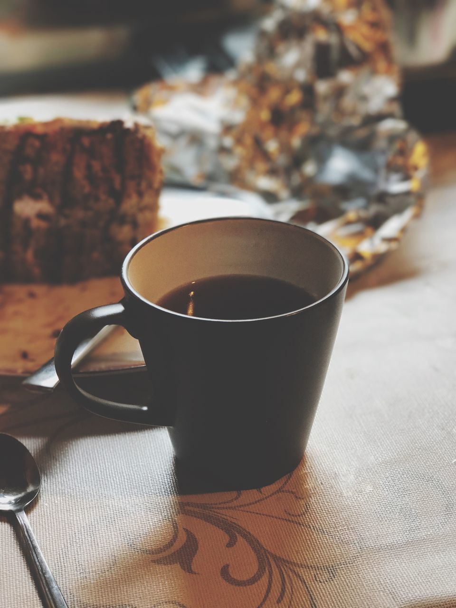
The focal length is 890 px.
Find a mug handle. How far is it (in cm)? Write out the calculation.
Location: (66, 374)
Edge pixels: (75, 317), (125, 421)
Apparent size = sqrt((125 - 75)^2 + (421 - 317)^2) = 115 px
Real size: about 4.4 cm
Depth = focal length * real size / apparent size = 890 * 4.4 / 115 = 34.1 cm
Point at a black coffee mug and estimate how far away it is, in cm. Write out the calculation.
Location: (223, 361)
Edge pixels: (211, 478), (238, 217)
Apparent size = sqrt((238 - 211)^2 + (478 - 217)^2) = 262 px
Real size: about 10.1 cm
Depth = focal length * real size / apparent size = 890 * 10.1 / 262 = 34.3 cm
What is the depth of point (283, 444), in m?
0.353
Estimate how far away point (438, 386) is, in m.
0.423
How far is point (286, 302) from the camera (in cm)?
36.6
